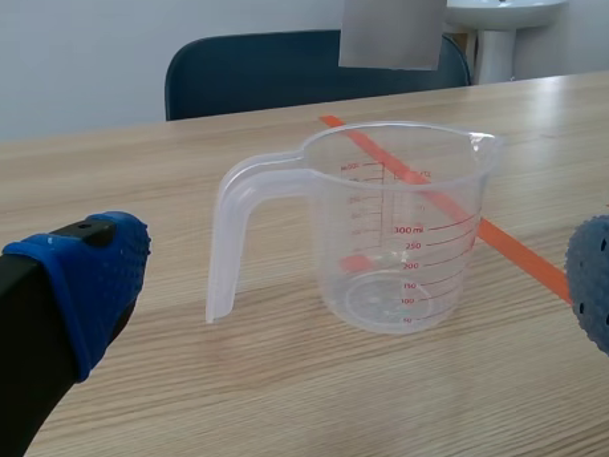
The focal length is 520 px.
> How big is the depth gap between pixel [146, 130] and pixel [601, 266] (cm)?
52
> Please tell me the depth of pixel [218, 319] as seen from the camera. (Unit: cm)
28
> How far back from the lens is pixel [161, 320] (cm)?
28
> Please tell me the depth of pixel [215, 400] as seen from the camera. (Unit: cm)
23
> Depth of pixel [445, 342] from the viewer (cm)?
26
